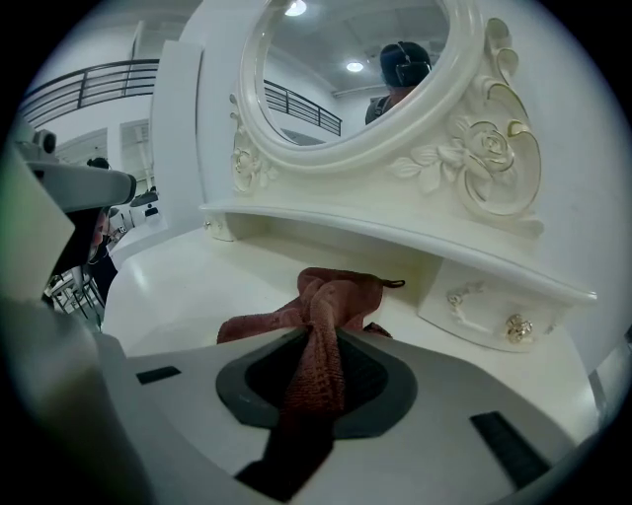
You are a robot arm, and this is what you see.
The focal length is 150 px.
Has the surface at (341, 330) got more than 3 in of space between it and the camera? Yes.
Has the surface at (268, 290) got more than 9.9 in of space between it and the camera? No.
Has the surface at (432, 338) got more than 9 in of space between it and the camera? No.
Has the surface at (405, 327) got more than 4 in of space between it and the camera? Yes.
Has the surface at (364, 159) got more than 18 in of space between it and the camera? No.
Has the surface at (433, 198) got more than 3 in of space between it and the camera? Yes.
